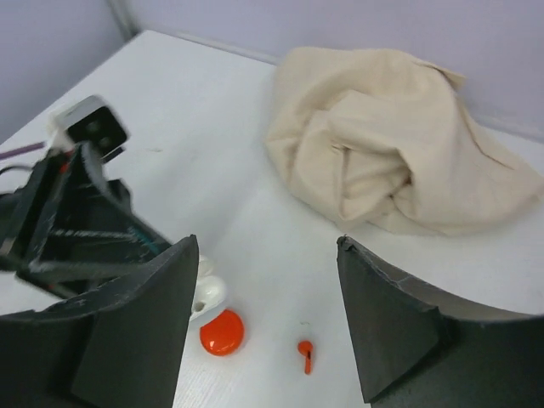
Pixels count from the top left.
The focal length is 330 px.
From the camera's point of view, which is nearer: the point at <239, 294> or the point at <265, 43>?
the point at <239, 294>
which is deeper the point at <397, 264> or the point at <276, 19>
the point at <276, 19>
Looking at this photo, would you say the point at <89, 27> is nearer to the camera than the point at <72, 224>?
no
